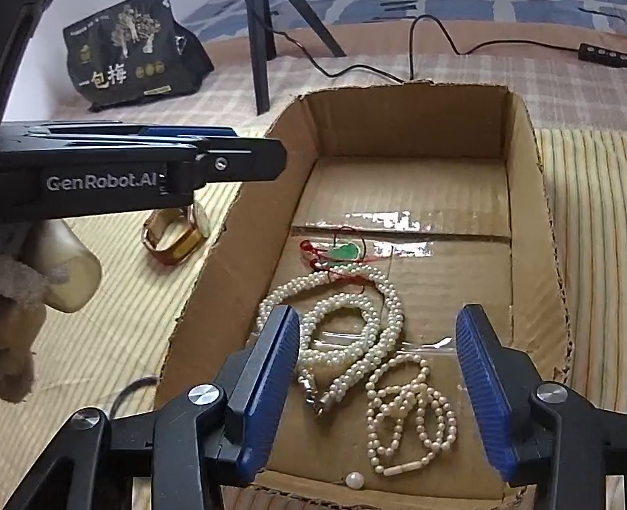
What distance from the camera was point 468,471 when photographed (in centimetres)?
17.4

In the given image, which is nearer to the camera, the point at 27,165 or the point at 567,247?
the point at 27,165

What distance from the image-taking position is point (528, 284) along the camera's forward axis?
7.92 inches

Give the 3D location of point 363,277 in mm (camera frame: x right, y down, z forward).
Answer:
(31, 14, 257)

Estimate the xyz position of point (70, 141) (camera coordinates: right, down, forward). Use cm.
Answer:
(-7.2, -3.0, 10.3)

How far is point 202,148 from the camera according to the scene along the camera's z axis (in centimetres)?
14.4

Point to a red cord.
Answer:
(308, 248)

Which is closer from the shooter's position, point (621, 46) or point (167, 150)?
point (167, 150)

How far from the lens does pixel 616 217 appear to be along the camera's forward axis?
228 millimetres

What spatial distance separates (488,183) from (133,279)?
0.29 meters

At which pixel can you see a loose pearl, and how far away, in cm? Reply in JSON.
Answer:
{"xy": [354, 479], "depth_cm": 18.3}

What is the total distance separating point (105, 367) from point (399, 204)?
25.0cm

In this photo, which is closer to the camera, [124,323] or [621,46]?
[124,323]

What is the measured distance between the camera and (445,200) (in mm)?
276

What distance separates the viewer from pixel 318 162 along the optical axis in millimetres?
334

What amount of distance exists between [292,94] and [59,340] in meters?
0.35

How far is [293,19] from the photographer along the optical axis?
24.39 inches

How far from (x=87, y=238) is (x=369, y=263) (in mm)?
290

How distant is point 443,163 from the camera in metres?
0.30

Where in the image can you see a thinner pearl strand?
(410, 424)

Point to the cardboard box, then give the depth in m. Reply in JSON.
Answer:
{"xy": [542, 232], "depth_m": 0.186}

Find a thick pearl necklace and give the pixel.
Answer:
(349, 329)
